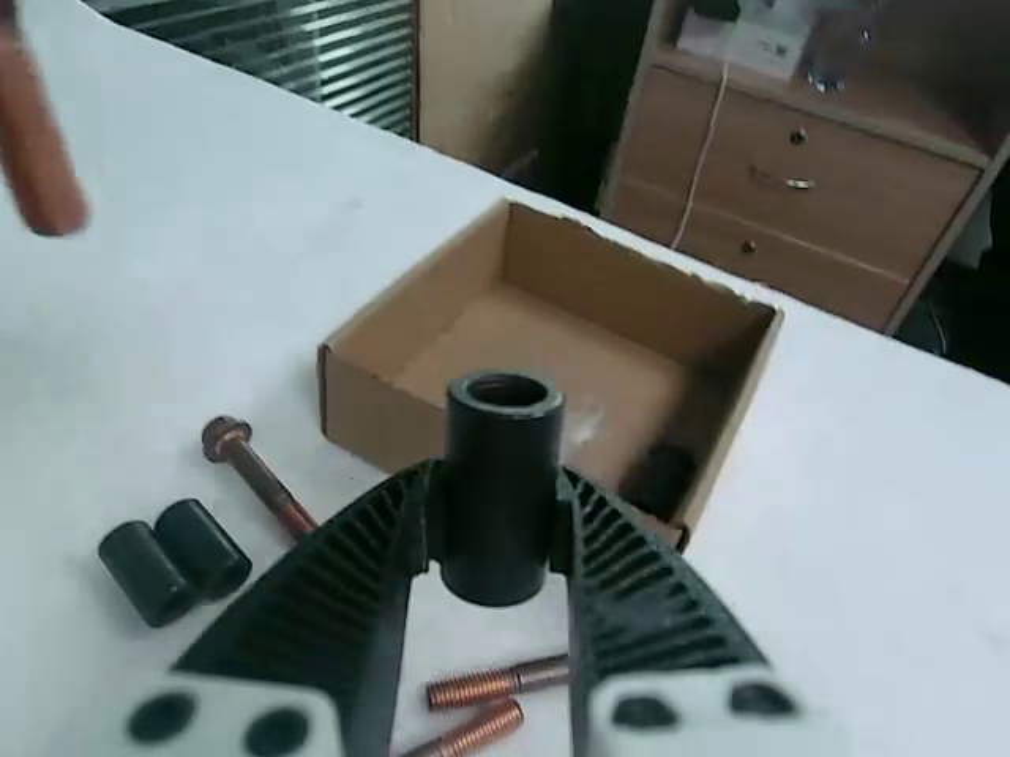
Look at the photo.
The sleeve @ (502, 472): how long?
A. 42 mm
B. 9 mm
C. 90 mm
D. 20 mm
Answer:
A.
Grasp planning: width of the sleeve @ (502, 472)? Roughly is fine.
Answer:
23 mm
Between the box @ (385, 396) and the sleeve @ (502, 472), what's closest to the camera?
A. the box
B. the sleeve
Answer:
B.
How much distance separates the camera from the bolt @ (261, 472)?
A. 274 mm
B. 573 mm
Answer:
A.
